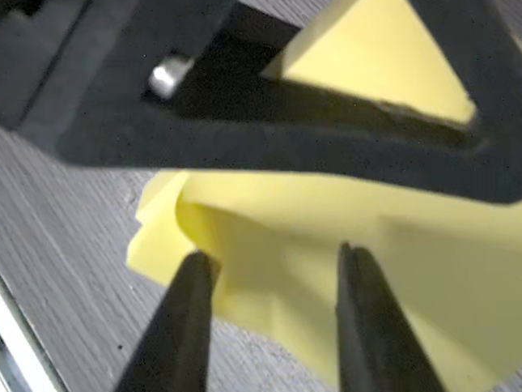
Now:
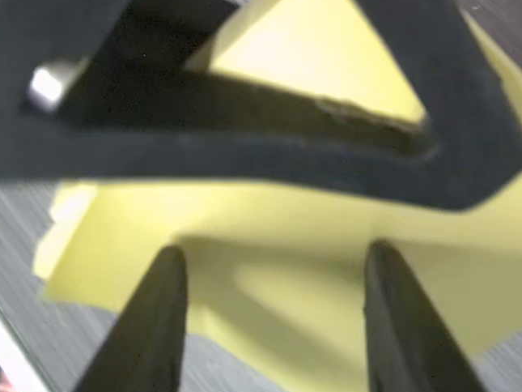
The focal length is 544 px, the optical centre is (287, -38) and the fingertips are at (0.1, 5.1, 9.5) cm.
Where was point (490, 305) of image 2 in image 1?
out of view
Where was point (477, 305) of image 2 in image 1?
[521, 310]
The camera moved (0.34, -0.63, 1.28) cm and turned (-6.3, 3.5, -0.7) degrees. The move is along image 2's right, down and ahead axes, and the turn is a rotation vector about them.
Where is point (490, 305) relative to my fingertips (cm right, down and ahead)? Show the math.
Match in image 1: out of view, so can't triangulate
Depth ≈ 9.9 cm
Right of the camera ≈ 3.7 cm
Down from the camera ≈ 5.8 cm
From the fingertips = (right, down, depth) − fingertips = (3.7, 5.8, 9.9) − (0.1, 5.1, 9.5) = (3.6, 0.7, 0.4) cm
Between the fingers? maybe
